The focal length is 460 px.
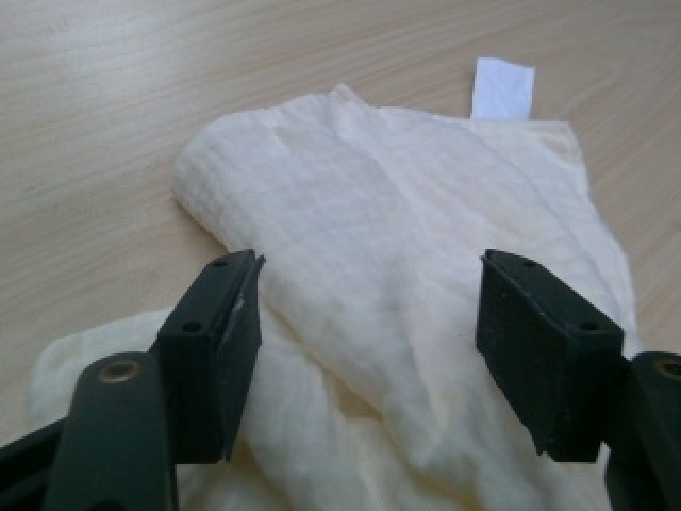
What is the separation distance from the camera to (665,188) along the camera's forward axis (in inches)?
8.99

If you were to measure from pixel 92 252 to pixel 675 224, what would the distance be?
0.244 m

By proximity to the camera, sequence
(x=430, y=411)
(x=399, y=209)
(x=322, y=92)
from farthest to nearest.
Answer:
(x=322, y=92) → (x=399, y=209) → (x=430, y=411)

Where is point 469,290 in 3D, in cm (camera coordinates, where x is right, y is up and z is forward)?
(4.0, -1.1, 14.7)

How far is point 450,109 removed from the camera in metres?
0.224

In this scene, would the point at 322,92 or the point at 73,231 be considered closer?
the point at 73,231

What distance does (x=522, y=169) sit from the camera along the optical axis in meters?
0.209

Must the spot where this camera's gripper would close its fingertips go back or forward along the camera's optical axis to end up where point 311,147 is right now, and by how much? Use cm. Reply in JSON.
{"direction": "forward", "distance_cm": 5.6}

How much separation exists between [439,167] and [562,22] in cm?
18.7

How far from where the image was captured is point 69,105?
0.173 m

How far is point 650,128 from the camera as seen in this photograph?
253 millimetres

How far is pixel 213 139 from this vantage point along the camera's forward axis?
162mm

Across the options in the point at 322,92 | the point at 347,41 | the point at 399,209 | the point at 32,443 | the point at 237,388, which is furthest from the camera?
the point at 347,41

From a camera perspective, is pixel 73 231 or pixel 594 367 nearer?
pixel 594 367

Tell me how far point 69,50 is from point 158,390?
0.609ft

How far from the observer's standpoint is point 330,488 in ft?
0.318

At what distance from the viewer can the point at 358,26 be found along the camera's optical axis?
24.4cm

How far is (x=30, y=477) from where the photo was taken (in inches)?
2.37

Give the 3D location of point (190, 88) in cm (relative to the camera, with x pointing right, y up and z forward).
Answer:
(-6.3, 7.0, 19.2)

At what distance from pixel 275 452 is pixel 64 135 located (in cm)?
13.9

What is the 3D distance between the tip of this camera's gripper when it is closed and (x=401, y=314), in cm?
1.8

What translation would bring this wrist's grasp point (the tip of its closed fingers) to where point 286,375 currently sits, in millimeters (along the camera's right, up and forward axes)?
(-20, -23, 5)

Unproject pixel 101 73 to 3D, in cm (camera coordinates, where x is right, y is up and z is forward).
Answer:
(-9.8, 7.5, 18.5)

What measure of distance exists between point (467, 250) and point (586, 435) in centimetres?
9.6

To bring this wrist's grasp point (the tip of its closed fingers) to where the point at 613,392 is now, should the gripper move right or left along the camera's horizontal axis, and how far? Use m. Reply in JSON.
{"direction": "right", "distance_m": 0.036}

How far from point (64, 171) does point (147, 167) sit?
28mm

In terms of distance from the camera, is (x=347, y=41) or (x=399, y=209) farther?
(x=347, y=41)
